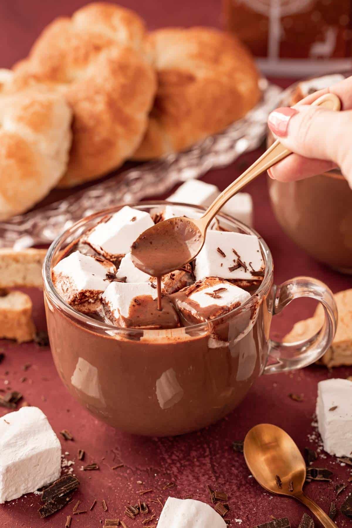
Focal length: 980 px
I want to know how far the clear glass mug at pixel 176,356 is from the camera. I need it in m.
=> 0.423
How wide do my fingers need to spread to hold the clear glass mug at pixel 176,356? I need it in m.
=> 0.104
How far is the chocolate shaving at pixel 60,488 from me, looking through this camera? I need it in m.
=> 0.455
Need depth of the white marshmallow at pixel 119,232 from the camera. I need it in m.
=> 0.468
